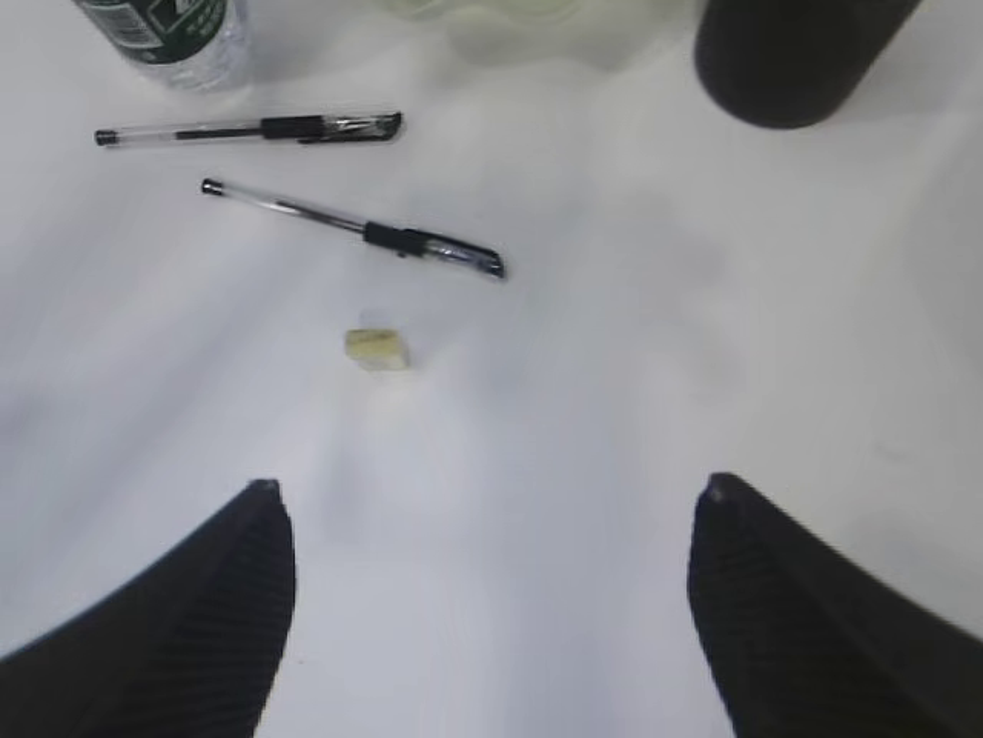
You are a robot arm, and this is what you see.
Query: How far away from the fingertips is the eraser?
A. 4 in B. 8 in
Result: B
